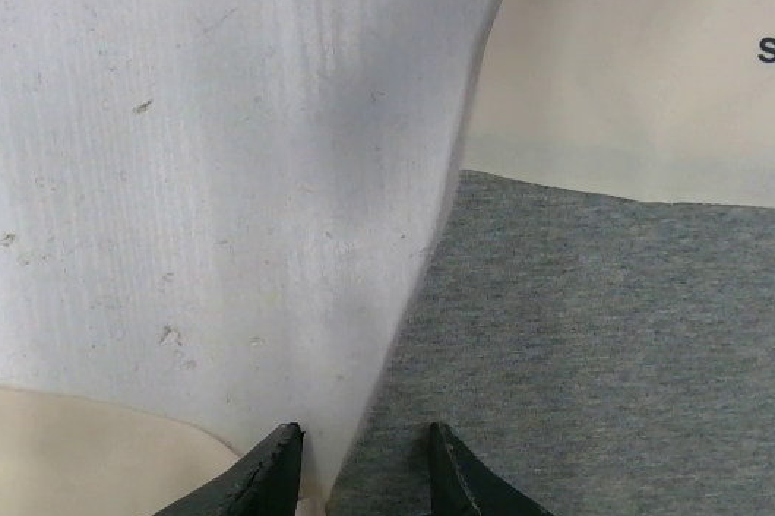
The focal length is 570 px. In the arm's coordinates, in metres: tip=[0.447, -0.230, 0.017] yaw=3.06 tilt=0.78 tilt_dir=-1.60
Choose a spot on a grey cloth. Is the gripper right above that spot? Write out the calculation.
Grey cloth: at (644, 363)
Going straight down, the gripper lands at: (368, 431)
Error right in the image ≈ 0.073 m
Error up in the image ≈ 0.018 m
Image right, in the arm's axes = (cos(yaw), sin(yaw)) = (cos(3.06), sin(3.06)) = (-0.997, 0.082)
Image up, in the arm's axes = (-sin(yaw), cos(yaw)) = (-0.082, -0.997)
Move = error right · image right + error up · image up = 0.073 · (-0.997, 0.082) + 0.018 · (-0.082, -0.997) = (-0.074, -0.012) m
New position = tip + move = (0.447, -0.230) + (-0.074, -0.012) = (0.373, -0.242) m
Distance to move = √((-0.074)² + (-0.012)²) = 0.075 m
Lined up (within 0.02 m)? 0.075 ≥ 0.02, so no
